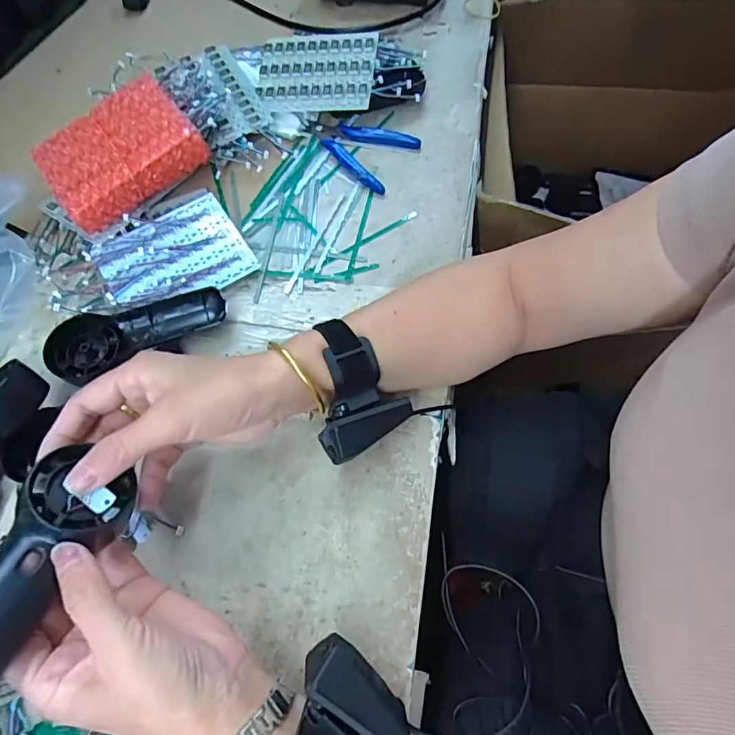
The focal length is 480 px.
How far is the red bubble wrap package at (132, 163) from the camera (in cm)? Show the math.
Edge pixels: (56, 200), (182, 112)
Real size ≈ 14.9 cm
Apparent size = √((182 − 56)² + (200 − 112)²) = 154 px
Depth = focal length × real size ÷ apparent size = 480 × 14.9 ÷ 154 = 46.4 cm
